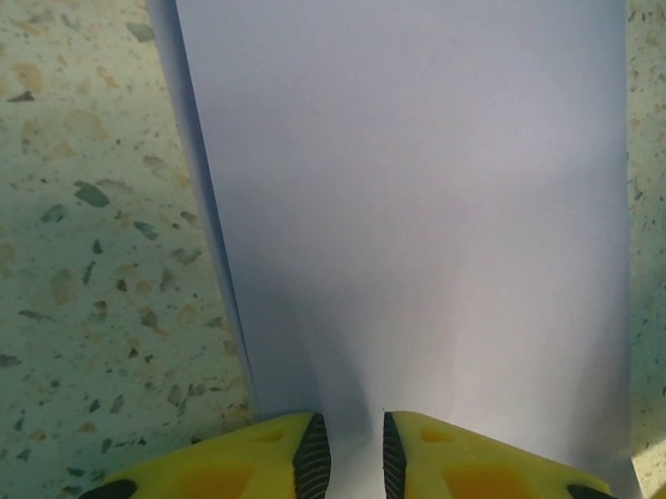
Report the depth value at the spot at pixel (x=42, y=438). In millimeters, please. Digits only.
73
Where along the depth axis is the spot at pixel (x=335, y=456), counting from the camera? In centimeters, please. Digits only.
9.4
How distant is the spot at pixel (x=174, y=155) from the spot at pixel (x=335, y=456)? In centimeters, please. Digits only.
6.5
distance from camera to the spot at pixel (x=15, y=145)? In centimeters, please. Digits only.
6.9
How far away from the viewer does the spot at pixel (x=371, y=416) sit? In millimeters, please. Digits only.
96
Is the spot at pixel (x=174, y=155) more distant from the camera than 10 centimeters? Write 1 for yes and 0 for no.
0
